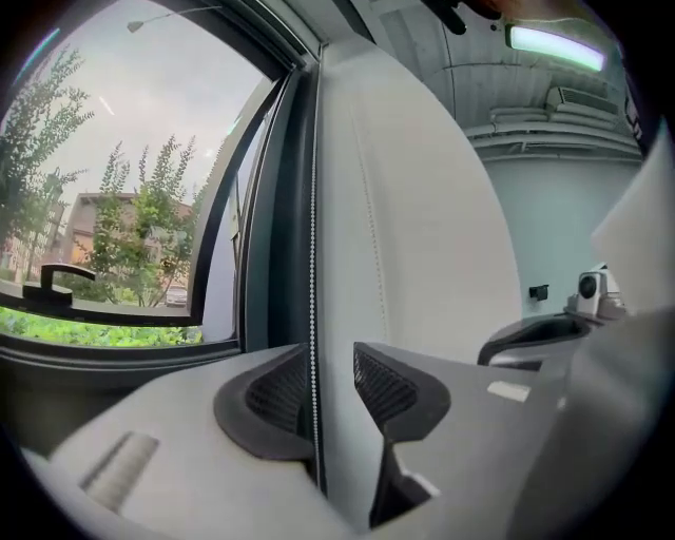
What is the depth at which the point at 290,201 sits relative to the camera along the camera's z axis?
20.6 centimetres

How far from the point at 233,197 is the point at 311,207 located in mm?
182

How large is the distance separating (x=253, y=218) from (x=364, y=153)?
0.18 meters

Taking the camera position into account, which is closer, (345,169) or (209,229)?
(345,169)

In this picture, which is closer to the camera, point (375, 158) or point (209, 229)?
point (375, 158)

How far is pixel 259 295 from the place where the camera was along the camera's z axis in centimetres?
17.3

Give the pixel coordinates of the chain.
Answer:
(312,212)

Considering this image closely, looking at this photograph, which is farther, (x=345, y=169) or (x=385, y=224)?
(x=345, y=169)

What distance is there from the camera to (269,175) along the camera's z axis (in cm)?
20.1

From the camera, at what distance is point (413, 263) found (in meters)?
0.15

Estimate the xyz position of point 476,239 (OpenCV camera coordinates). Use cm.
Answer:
(13.6, -2.6, 12.1)

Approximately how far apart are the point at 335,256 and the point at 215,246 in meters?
0.26

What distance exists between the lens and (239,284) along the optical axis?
163mm

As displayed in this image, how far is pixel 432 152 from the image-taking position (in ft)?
0.49

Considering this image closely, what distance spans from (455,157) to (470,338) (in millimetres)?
194

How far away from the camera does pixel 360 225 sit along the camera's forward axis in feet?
0.63

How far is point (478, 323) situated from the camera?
111mm

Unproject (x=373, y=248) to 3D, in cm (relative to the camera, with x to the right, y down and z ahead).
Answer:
(4.6, -2.1, 17.8)
